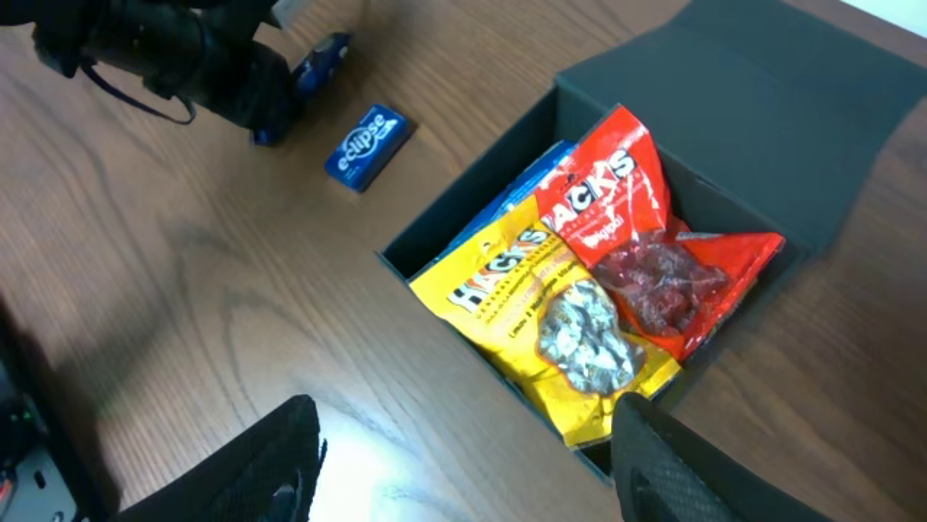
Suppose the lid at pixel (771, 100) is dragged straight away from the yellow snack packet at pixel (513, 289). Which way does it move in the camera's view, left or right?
Right.
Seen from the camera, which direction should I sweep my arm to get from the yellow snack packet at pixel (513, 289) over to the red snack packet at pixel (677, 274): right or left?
Right.
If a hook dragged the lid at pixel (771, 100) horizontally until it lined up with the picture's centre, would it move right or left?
Left.
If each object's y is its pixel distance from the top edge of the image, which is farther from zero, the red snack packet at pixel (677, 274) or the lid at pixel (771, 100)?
The red snack packet.
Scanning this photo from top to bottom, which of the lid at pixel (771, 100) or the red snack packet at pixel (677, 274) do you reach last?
The red snack packet.
